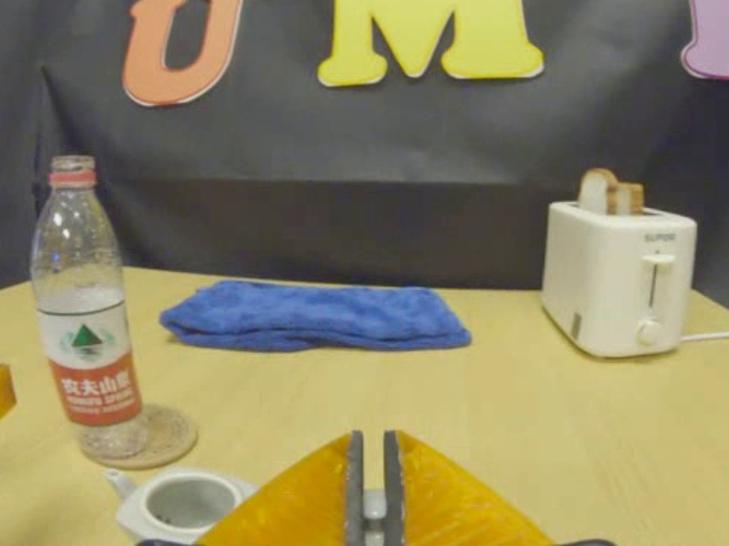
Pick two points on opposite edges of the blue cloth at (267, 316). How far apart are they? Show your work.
Actual span: about 36.3 cm
Opposite edges: (163, 313), (460, 323)
Span in the image = sqrt((460 - 163)^2 + (323 - 313)^2) = 297 px
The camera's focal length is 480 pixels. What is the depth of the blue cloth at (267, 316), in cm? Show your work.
Distance = focal length * actual span / span in the image = 480 * 36.3 / 297 = 58.7 cm
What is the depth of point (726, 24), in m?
0.515
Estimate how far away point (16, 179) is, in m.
0.833
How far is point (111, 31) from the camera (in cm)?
85.1
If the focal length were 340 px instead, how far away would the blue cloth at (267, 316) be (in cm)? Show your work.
Distance = focal length * actual span / span in the image = 340 * 36.3 / 297 = 41.6 cm
